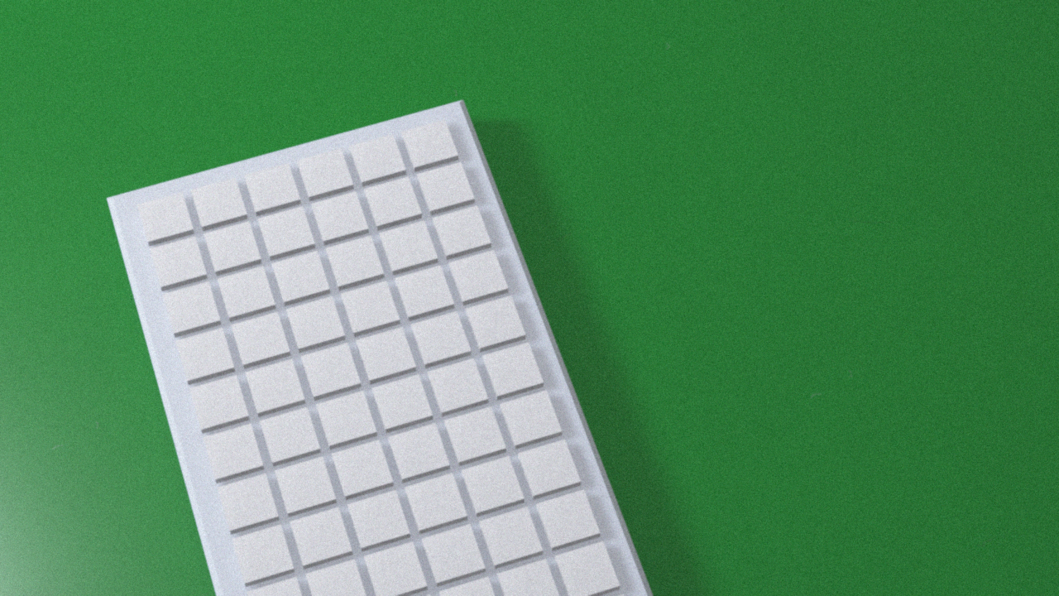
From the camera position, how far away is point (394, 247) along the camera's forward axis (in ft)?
2.542

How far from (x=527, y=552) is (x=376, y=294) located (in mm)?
108

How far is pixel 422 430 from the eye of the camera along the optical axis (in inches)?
29.09

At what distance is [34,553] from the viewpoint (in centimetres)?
73.8

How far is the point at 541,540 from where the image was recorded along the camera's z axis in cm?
72.1

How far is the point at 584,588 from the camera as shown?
2.328 feet

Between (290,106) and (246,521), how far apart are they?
174 millimetres

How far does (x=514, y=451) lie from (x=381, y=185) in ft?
0.367

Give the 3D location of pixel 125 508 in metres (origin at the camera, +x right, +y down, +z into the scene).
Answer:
(-0.132, 0.069, 0.745)

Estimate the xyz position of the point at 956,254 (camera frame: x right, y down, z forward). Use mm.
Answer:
(148, -15, 789)

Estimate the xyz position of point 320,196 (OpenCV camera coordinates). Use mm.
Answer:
(-72, -35, 788)

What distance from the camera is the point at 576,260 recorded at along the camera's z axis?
791 mm

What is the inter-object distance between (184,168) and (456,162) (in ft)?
0.326

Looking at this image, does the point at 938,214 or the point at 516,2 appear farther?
the point at 516,2

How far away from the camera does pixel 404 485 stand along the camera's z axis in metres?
0.732

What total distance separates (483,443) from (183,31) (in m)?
0.214

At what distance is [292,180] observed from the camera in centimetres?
79.0

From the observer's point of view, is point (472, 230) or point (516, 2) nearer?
point (472, 230)

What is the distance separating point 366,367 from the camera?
751 mm

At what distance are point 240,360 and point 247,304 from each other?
0.020m

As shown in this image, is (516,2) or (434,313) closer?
(434,313)
